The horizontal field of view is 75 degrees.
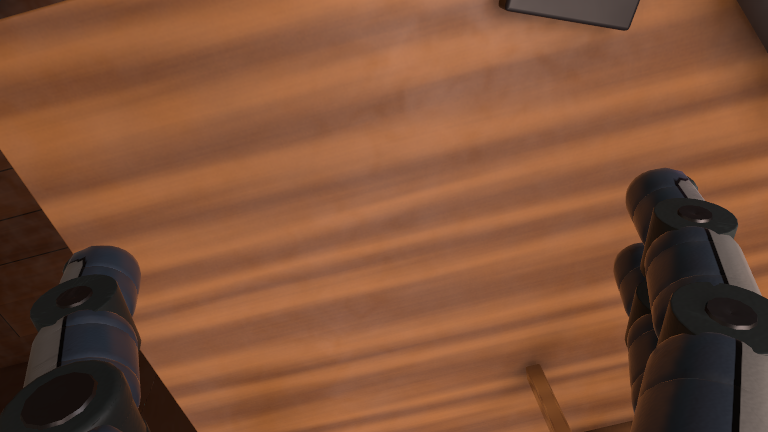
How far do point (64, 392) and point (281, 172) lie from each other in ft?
1.09

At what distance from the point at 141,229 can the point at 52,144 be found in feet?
0.29

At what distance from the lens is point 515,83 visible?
0.38m

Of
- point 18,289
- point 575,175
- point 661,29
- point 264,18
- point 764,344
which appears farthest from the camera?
point 18,289

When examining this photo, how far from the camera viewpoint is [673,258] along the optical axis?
8.2 centimetres

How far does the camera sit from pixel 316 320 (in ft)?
1.57

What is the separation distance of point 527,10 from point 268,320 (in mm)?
343

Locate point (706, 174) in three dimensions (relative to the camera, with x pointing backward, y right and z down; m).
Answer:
(-0.435, 0.281, -0.036)

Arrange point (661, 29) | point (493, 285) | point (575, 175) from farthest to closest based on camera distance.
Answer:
point (493, 285) > point (575, 175) > point (661, 29)

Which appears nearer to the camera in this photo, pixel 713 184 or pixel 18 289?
pixel 713 184

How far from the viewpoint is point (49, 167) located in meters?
0.38

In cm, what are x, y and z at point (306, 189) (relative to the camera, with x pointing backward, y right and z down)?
(-40.8, -6.3, -2.2)

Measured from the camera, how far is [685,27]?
36.9 cm

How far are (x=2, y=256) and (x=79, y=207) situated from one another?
1354mm

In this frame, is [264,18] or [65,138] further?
[65,138]

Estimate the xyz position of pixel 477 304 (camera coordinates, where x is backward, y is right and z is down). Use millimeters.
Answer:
(-487, 91, 86)

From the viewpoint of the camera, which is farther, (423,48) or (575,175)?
(575,175)

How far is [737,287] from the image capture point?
0.239 ft

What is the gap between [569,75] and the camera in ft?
1.25

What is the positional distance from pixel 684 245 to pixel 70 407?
99 millimetres

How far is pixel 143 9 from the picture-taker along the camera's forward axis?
0.33 meters

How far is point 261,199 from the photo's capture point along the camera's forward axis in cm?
40.9

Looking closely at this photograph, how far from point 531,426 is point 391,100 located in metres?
0.43
